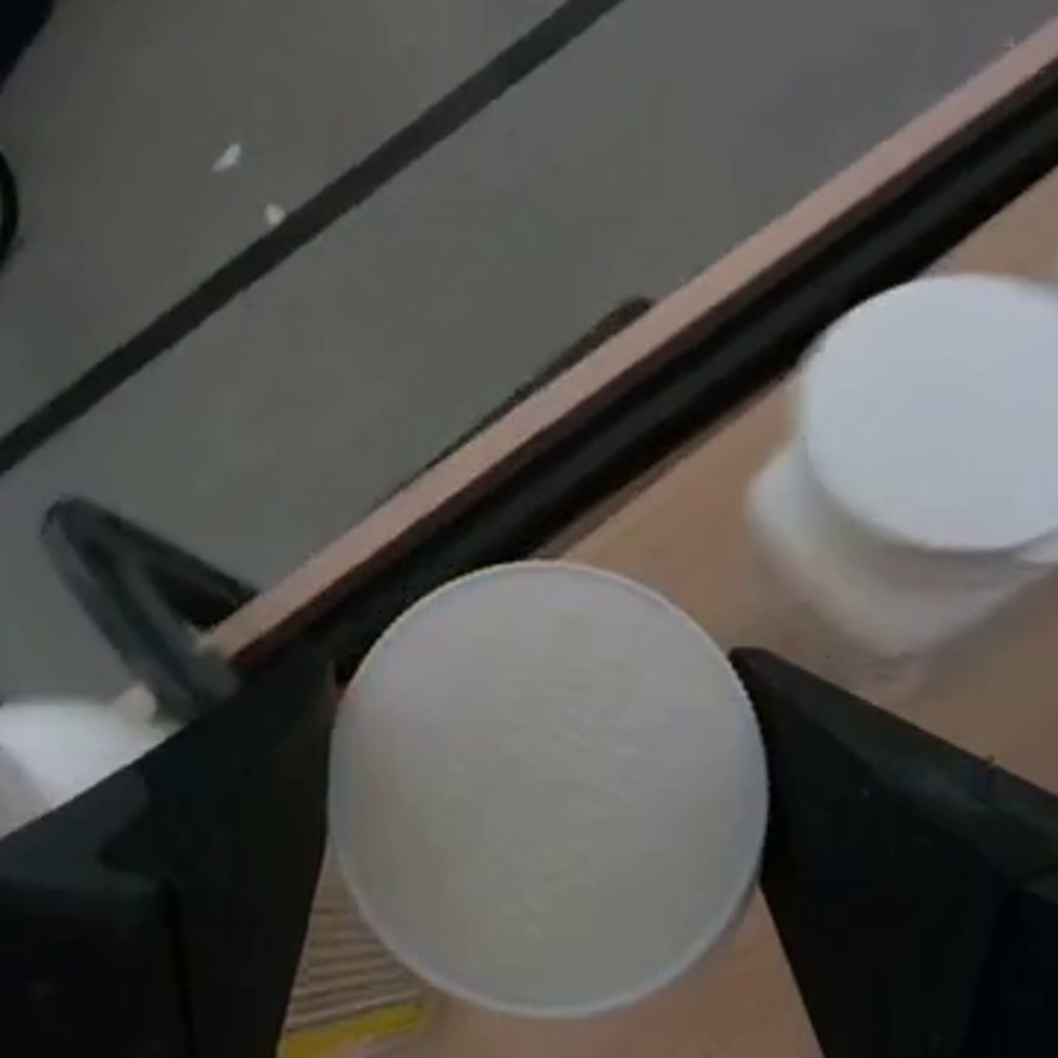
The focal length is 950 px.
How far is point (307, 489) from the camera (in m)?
1.300
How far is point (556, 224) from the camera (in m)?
1.314
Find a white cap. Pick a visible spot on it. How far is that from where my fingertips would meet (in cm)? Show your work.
Where the fingertips would meet: at (544, 704), depth ≈ 11.0 cm
White cap: at (545, 771), depth ≈ 9.3 cm
Forward = object depth - fingertip depth = 9.3 - 11.0 = -1.7 cm
Right of the fingertips ≈ -0.1 cm
Down from the fingertips ≈ 0.4 cm
Total distance = √(forward² + right² + down²) = √((-1.7)² + (-0.1)² + 0.4²) = 1.7 cm
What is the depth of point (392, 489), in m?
1.255
